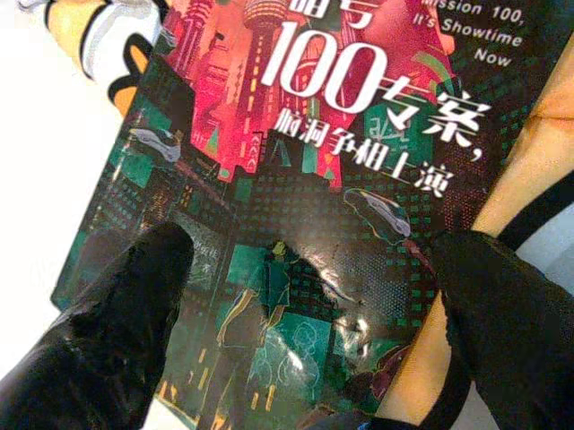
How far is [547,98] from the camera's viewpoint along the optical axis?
0.290 feet

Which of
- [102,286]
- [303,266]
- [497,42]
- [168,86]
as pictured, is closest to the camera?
[102,286]

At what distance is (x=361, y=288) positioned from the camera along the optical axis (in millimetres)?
108

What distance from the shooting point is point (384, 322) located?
105mm

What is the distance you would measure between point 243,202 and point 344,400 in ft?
0.231

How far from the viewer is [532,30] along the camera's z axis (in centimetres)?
9.0

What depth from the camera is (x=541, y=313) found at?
2.51 inches

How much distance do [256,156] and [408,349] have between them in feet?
0.253

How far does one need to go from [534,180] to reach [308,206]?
61 mm

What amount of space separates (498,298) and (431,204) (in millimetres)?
34

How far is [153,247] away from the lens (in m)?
0.081

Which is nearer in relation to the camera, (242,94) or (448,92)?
(448,92)

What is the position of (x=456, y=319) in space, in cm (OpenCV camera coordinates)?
(3.9, 2.5, 8.4)

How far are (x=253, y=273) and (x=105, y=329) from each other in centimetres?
6.7

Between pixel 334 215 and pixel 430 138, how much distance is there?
0.035 m

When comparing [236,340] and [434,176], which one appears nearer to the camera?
[434,176]

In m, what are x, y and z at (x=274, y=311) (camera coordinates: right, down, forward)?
(-0.004, 0.033, 0.120)

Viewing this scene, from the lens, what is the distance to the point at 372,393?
4.11 inches

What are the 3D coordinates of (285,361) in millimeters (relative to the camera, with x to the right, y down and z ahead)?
(-1, 48, 116)

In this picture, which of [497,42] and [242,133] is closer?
[497,42]

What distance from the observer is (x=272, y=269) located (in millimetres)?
121

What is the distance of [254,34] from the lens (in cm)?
12.7

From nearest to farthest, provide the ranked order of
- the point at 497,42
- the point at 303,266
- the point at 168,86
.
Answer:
1. the point at 497,42
2. the point at 303,266
3. the point at 168,86
